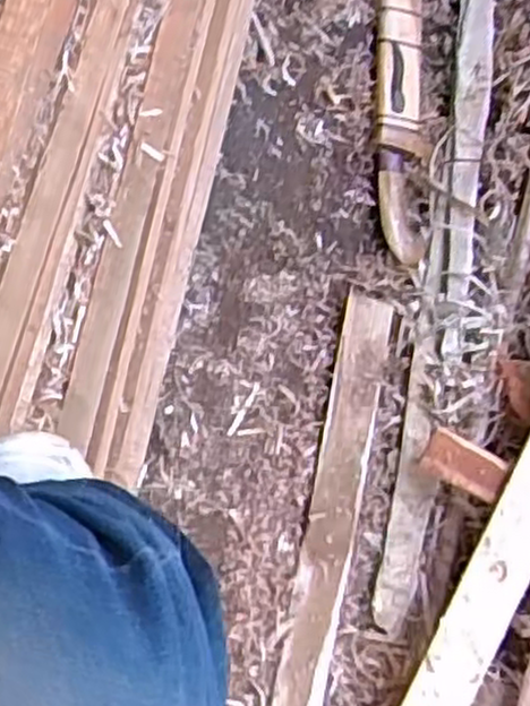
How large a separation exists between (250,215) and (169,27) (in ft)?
0.804

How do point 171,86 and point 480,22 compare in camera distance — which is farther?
point 480,22

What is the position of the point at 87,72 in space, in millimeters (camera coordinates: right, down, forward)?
(-147, -233, 701)

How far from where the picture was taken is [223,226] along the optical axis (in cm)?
94.1

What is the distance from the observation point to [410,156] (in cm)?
103.9

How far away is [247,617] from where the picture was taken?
917mm

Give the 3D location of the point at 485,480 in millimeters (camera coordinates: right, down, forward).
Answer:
(215, 124, 879)

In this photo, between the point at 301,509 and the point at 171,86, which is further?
the point at 301,509

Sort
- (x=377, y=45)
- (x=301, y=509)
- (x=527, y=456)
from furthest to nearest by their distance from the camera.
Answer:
(x=377, y=45), (x=301, y=509), (x=527, y=456)

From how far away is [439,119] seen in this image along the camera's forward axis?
1.070m

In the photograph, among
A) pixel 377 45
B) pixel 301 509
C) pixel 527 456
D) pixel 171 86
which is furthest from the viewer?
pixel 377 45

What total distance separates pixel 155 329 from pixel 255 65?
0.370 m

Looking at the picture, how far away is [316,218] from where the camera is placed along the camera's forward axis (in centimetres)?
101.4

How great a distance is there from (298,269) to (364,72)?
10.42 inches

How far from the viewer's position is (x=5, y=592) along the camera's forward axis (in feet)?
0.793

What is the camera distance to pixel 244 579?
92.3cm

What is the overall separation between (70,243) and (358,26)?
0.539 metres

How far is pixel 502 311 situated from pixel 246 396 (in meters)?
0.298

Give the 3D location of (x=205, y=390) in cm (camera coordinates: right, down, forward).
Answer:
(-6.3, 4.0, 91.9)

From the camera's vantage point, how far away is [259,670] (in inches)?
35.48

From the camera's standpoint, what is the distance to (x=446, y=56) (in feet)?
3.651

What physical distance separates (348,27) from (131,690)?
3.154ft
